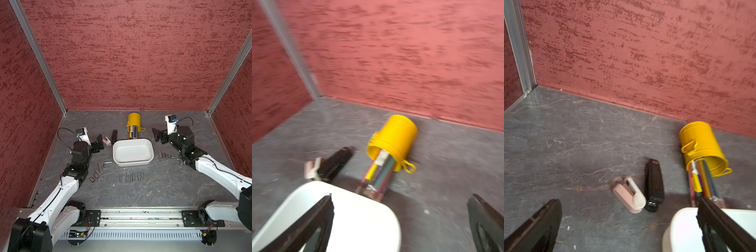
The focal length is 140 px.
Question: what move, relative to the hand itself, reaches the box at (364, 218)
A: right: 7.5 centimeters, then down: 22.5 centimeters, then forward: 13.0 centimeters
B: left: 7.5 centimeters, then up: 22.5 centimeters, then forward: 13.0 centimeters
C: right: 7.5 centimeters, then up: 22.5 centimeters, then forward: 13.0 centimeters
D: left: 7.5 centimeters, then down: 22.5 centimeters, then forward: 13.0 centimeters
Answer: D

